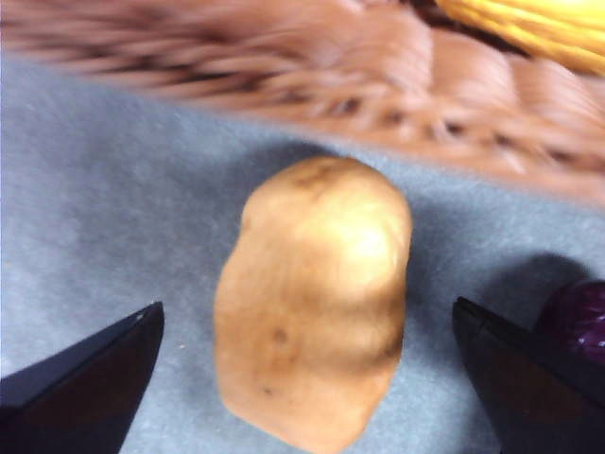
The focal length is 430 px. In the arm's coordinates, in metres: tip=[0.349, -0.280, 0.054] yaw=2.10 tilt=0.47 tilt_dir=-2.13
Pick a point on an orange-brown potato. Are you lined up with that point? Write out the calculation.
Orange-brown potato: at (316, 294)
Spot straight below the gripper: (309, 314)
Error right in the image ≈ 0.005 m
Error up in the image ≈ 0.007 m
Image right, in the arm's axes = (cos(yaw), sin(yaw)) = (cos(2.10), sin(2.10)) = (-0.505, 0.863)
Image up, in the arm's axes = (-sin(yaw), cos(yaw)) = (-0.863, -0.505)
Move = error right × image right + error up × image up = 0.005 × (-0.505, 0.863) + 0.007 × (-0.863, -0.505) = (-0.009, 0.001) m
New position = tip + move = (0.349, -0.280) + (-0.009, 0.001) = (0.340, -0.279) m
Distance to move = √((-0.009)² + 0.001²) = 0.009 m
Lined up (within 0.02 m)? 0.009 < 0.02, so yes
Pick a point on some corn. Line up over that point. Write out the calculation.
Corn: at (528, 23)
Spot straight below the gripper: (309, 314)
Error right in the image ≈ 0.071 m
Error up in the image ≈ 0.095 m
Image right, in the arm's axes = (cos(yaw), sin(yaw)) = (cos(2.10), sin(2.10)) = (-0.505, 0.863)
Image up, in the arm's axes = (-sin(yaw), cos(yaw)) = (-0.863, -0.505)
Move = error right × image right + error up × image up = 0.071 × (-0.505, 0.863) + 0.095 × (-0.863, -0.505) = (-0.118, 0.013) m
New position = tip + move = (0.349, -0.280) + (-0.118, 0.013) = (0.231, -0.267) m
Distance to move = √((-0.118)² + 0.013²) = 0.119 m
Already lined up (within 0.02 m)? 0.119 ≥ 0.02, so no
